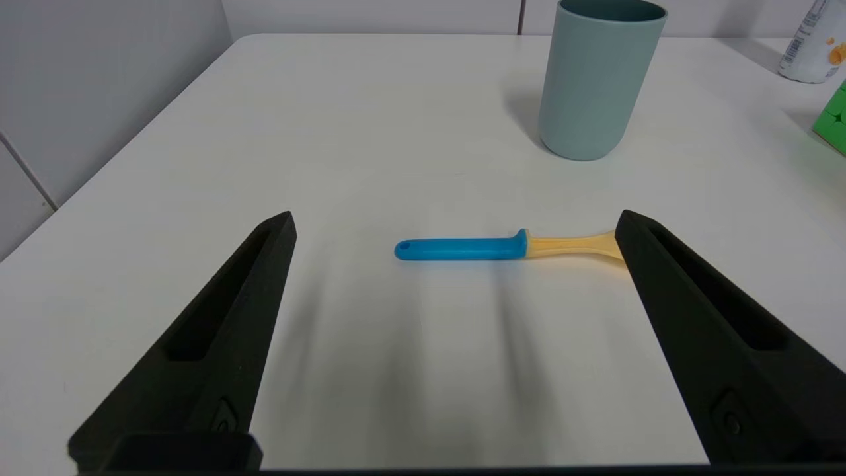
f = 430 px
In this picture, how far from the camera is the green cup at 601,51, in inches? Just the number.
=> 10.7
